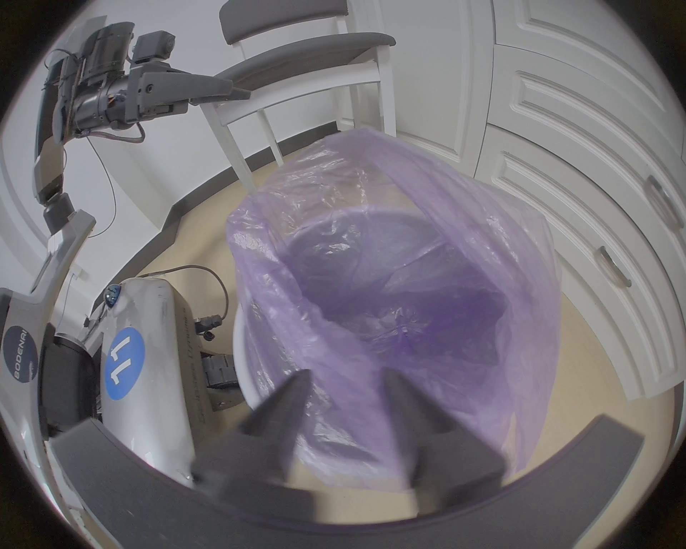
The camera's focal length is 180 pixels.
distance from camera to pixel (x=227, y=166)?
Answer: about 869mm
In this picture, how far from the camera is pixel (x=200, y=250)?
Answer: about 623mm
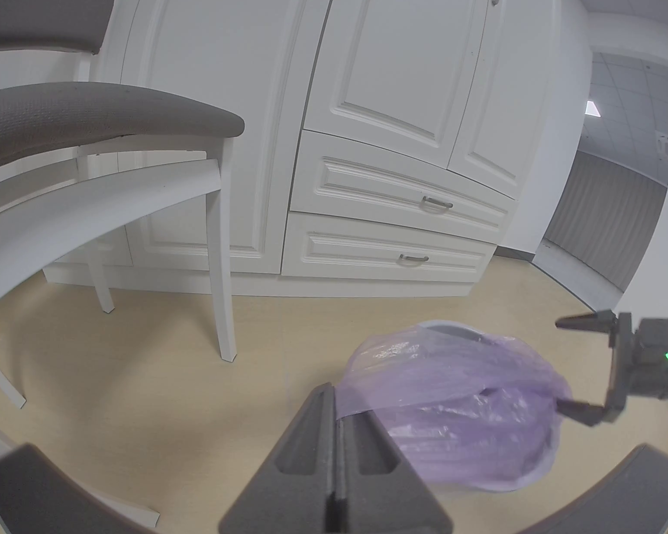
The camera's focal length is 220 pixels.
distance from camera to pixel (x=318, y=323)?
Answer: about 589mm
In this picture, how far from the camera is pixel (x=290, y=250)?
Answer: about 568mm
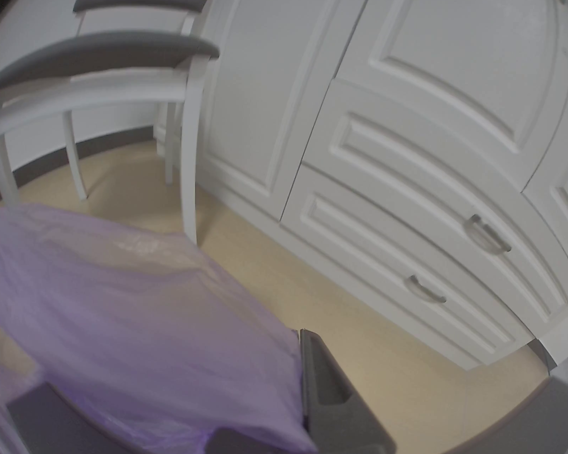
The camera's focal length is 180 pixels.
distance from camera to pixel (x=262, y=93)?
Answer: about 374mm
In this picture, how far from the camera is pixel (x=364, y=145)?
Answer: about 305mm
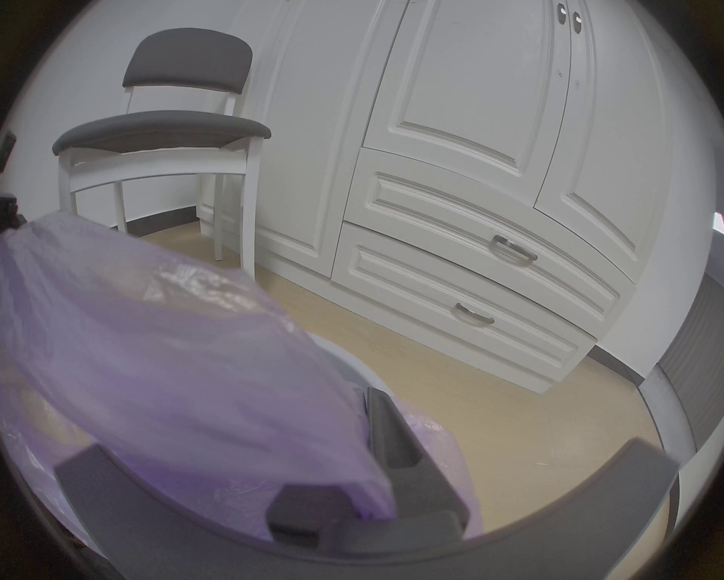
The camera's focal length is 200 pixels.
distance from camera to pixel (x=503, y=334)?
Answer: about 443mm
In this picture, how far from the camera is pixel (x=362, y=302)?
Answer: about 581mm
